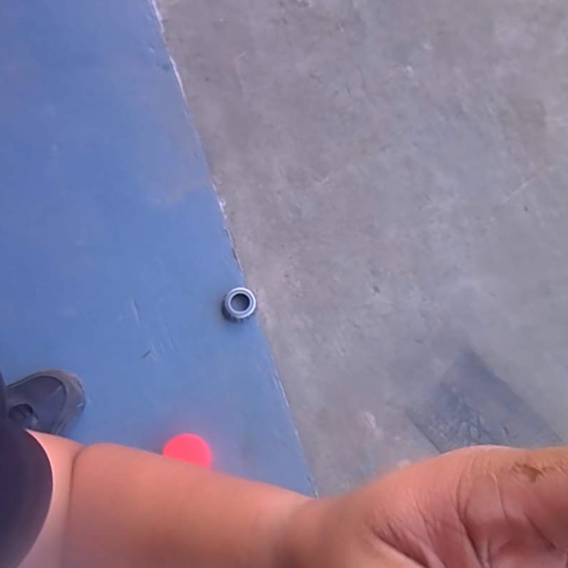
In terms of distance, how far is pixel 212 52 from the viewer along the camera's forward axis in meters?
0.87

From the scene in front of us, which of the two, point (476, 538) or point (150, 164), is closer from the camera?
point (476, 538)

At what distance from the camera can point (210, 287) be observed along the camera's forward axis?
2.328 ft

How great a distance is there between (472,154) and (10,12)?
950 mm

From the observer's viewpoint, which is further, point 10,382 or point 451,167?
point 451,167

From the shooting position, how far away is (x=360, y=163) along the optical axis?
82.8 cm

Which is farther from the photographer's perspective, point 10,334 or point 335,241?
point 335,241

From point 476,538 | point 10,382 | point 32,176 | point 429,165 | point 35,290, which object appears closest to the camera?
point 476,538

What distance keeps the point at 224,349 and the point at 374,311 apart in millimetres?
244

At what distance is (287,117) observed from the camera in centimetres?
84.1

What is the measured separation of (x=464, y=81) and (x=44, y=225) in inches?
31.72

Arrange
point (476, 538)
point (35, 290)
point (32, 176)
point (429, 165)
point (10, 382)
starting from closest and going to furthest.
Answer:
point (476, 538), point (10, 382), point (35, 290), point (32, 176), point (429, 165)

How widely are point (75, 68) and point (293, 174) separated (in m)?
0.48

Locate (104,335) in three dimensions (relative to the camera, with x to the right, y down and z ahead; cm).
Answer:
(-27.6, 7.9, 66.2)

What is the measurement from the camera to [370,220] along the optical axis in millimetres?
790

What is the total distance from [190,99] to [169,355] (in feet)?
1.57

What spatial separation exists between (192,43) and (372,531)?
93.6 cm

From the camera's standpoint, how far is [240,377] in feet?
2.21

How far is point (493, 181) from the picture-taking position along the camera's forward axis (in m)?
0.84

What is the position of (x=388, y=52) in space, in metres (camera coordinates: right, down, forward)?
(0.196, -0.444, 0.911)

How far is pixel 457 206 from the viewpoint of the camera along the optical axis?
81.3 centimetres

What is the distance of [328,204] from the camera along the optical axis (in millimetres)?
792

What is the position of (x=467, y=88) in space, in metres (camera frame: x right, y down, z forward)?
(0.336, -0.361, 0.895)
